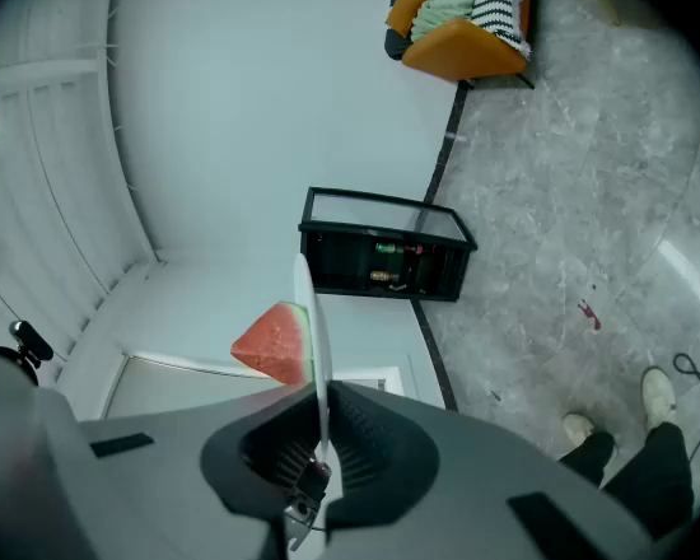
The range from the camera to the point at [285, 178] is 1.336 m.
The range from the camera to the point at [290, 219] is 1.576 m.
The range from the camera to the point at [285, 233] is 1.666 m.
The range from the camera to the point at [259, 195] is 1.391 m.
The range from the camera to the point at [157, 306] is 1.276 m.
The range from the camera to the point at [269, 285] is 1.627 m.
